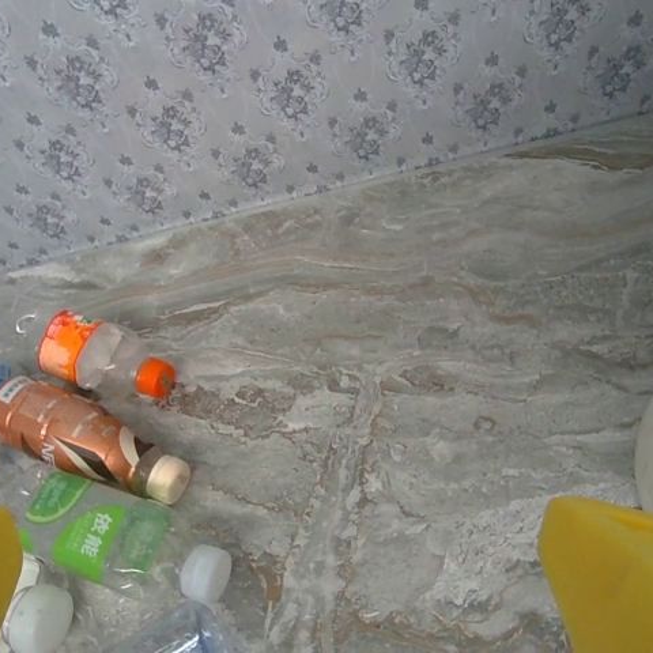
Query: In a horizontally flipped copy of this image, which side of the small white cap at 206,573 would the brown bottle at 83,436 be on, left or right?
Result: right
Query: Counting pixel columns from the left edge, does the small white cap at 206,573 sit in a lower-numbered column than the brown bottle at 83,436?
Result: no
Query: If the robot collected items in top-down order as shown in the photo, which of the small white cap at 206,573 or the orange-label bottle at 89,351 would be collected later?
Result: the small white cap
Query: To move the orange-label bottle at 89,351 toward the frame edge it is already nearest, should the wrist yaw right or left?
Result: right
Query: Does the orange-label bottle at 89,351 appear somewhere other than right of the photo's centre?
Result: yes
Query: If someone viewed this photo upside down, would the brown bottle at 83,436 look lower than the small white cap at 206,573 to them?
Result: yes
